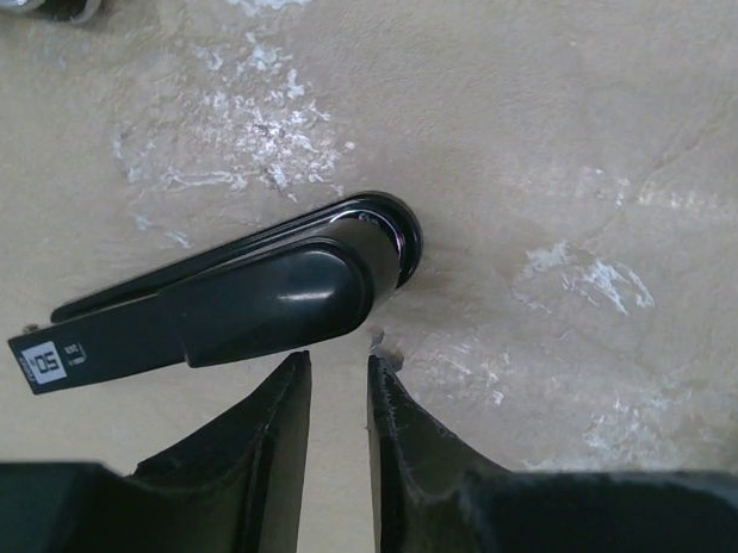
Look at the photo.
The spot at pixel (347,58) sits deeper in the scene than the black stapler at (246,299), by 3.9 cm.
The spot at pixel (10,411) sits deeper in the scene than the spot at pixel (537,120), by 6.3 cm.
The spot at pixel (53,222) sits deeper in the scene than the spot at pixel (423,88), by 3.4 cm.
The spot at pixel (461,142) has a depth from the camera of 17.3 cm.
The camera is separated from the spot at pixel (671,196) by 16.7 cm.
